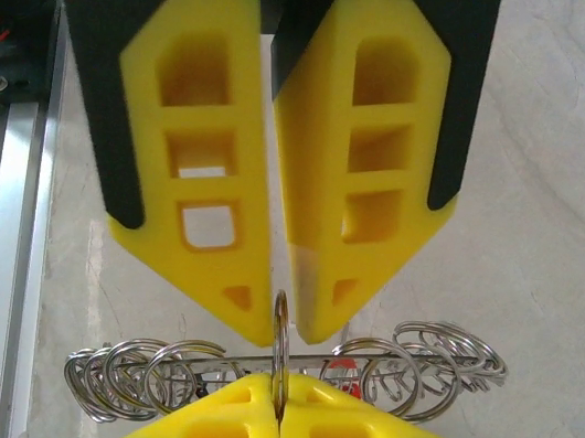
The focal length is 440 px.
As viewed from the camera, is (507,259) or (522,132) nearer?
(507,259)

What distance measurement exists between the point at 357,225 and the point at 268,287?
2.0 cm

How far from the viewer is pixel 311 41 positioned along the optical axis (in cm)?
7.5

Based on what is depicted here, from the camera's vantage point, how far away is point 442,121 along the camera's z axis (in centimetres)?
7.3

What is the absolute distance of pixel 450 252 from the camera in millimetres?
310

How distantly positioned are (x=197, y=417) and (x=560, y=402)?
0.946 ft

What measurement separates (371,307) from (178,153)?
0.791 ft

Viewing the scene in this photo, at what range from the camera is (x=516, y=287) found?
30.4cm

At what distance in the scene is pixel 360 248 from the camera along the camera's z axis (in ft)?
0.256

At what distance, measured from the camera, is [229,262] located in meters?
0.073

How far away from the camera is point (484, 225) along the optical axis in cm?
32.1

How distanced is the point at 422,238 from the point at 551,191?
311 mm

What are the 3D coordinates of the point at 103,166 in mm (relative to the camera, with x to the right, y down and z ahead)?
(-28, -8, 63)

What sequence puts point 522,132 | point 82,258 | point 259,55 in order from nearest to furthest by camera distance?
1. point 259,55
2. point 82,258
3. point 522,132

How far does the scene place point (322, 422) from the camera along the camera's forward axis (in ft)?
0.229

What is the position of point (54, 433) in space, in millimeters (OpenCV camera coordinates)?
(-141, 127, 243)

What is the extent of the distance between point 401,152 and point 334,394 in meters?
0.045

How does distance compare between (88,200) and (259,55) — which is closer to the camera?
(259,55)

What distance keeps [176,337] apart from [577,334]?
26.6 centimetres

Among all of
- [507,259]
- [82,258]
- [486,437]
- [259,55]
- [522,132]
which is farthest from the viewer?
[522,132]

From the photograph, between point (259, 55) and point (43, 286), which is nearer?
point (259, 55)

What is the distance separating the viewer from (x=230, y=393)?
8.0 cm

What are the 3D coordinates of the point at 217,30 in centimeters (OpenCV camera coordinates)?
(-1.0, -2.6, 6.1)
